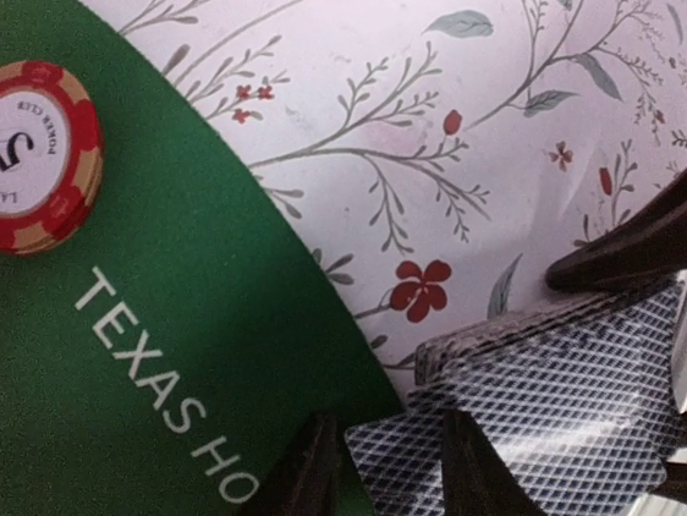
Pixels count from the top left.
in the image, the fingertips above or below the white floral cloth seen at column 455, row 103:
Below.
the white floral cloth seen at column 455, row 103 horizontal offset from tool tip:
1.9 cm right.
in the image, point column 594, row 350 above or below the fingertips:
Above.
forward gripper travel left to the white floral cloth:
5.9 cm.
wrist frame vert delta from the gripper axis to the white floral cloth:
6.6 cm up.
